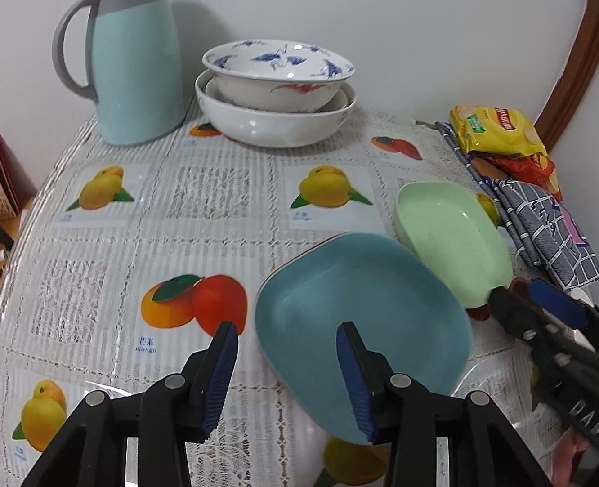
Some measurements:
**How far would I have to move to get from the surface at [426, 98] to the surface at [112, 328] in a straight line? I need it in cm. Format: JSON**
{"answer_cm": 58.6}

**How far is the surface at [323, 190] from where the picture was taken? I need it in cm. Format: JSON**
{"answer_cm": 28.2}

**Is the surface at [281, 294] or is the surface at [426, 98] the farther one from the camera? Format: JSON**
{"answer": "surface at [426, 98]"}

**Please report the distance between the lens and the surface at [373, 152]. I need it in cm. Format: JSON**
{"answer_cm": 35.1}

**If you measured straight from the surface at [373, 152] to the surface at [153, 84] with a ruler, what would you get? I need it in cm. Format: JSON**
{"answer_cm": 29.3}

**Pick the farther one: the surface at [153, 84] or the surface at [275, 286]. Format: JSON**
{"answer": "surface at [153, 84]"}

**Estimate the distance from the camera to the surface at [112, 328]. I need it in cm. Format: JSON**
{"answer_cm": 17.0}

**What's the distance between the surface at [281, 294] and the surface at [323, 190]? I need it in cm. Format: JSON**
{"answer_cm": 13.0}

